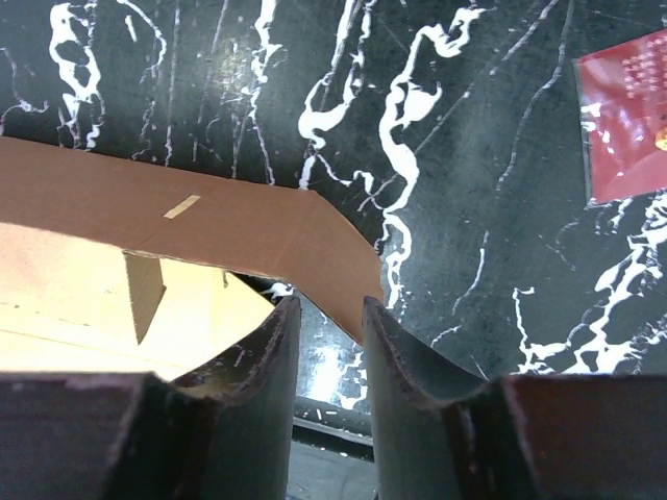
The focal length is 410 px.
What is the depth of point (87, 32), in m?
0.197
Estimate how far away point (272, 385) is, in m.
0.082
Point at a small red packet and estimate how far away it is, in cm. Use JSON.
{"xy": [621, 77], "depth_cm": 17.5}
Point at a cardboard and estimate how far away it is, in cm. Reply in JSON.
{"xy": [94, 224], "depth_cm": 14.8}
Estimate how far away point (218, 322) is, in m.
0.262
